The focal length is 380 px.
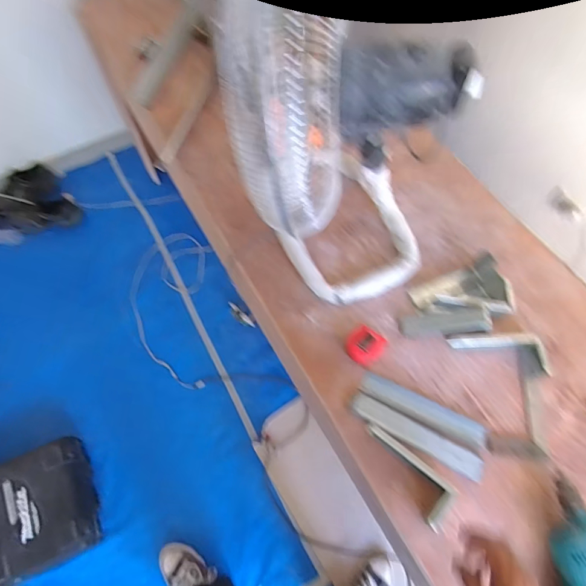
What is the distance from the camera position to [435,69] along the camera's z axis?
1.619 feet

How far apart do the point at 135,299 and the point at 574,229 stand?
163.5 centimetres

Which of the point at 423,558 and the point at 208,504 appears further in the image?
the point at 208,504

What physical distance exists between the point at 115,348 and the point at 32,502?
0.52 m

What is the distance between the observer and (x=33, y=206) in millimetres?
1566

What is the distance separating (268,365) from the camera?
145.3 cm

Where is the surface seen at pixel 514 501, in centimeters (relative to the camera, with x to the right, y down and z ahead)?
(35.8, 33.7, 62.1)

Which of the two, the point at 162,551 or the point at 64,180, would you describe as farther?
the point at 64,180

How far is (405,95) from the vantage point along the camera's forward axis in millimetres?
508

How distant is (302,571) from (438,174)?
117.1cm

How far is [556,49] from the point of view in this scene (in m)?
1.22

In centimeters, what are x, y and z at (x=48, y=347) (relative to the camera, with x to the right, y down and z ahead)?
(-91.9, 20.3, 144.2)

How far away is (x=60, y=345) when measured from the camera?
1443mm

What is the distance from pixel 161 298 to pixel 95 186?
60.2cm

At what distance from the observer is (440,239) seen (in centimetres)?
84.2

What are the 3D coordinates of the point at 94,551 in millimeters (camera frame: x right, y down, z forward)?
(-614, 801, 1189)

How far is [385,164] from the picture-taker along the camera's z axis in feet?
2.40

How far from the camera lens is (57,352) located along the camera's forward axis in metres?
1.43

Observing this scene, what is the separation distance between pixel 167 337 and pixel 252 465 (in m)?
0.56

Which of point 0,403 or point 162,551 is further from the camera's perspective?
point 0,403

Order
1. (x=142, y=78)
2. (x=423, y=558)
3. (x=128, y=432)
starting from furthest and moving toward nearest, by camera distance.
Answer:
1. (x=128, y=432)
2. (x=142, y=78)
3. (x=423, y=558)

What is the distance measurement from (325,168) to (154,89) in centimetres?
65.6

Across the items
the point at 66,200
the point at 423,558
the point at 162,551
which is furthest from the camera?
the point at 66,200
